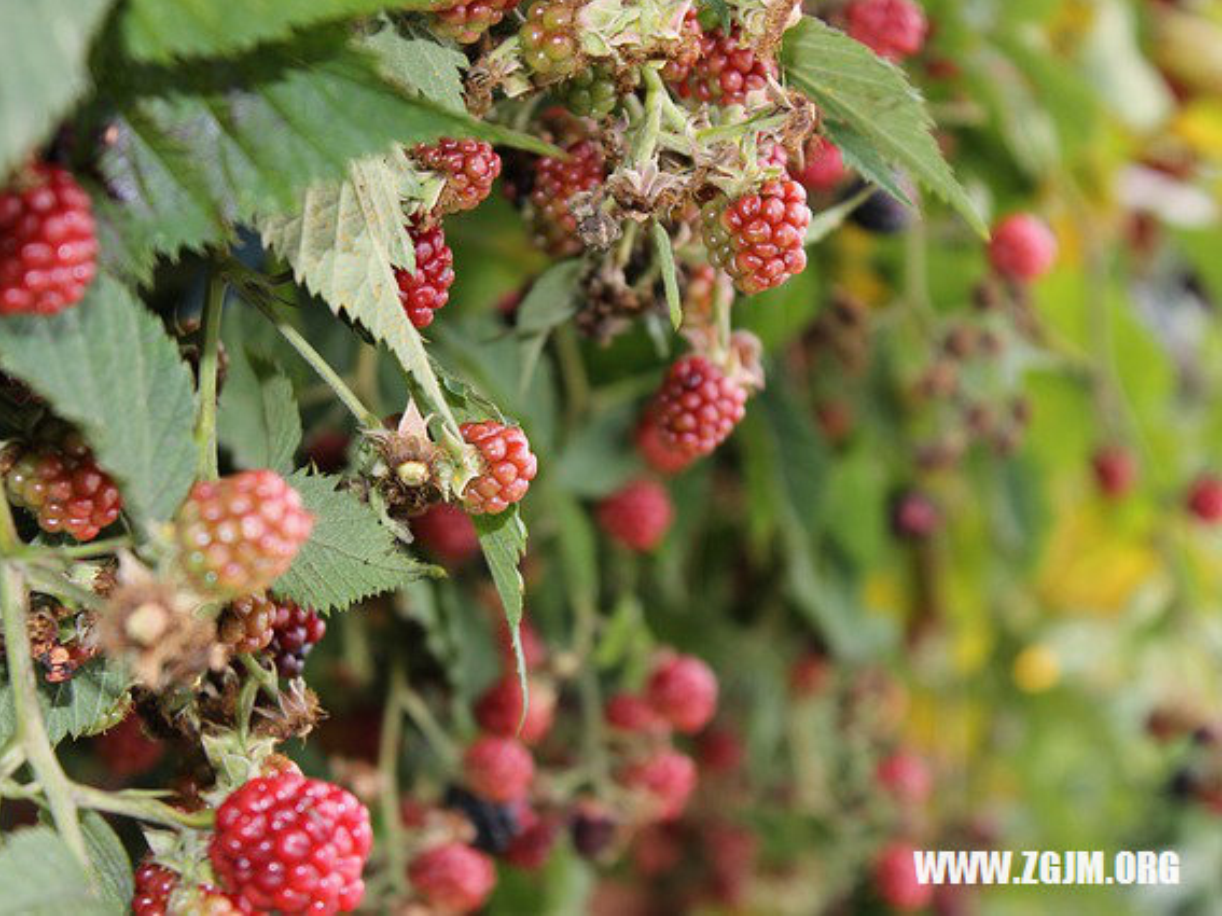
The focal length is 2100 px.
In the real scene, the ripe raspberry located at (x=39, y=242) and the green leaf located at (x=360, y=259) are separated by 60 mm, point to point.
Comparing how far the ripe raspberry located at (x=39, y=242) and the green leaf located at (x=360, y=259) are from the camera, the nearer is the ripe raspberry.
